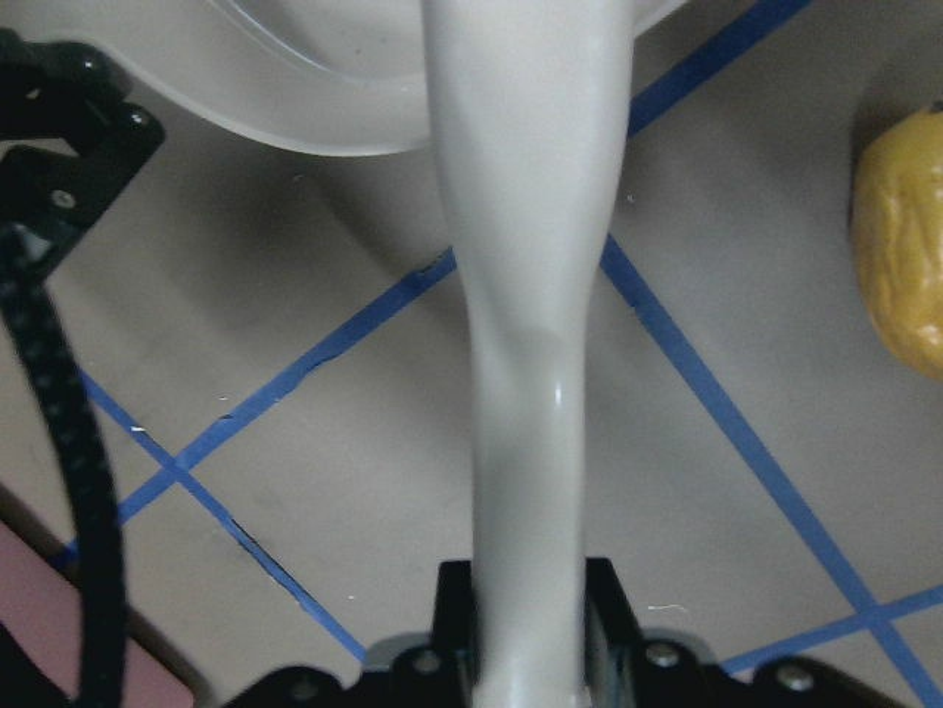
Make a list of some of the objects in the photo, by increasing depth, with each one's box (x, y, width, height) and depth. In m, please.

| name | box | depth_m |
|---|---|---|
| yellow fruit | [852, 108, 91, 271] | 0.185 |
| pink box | [0, 524, 194, 184] | 0.361 |

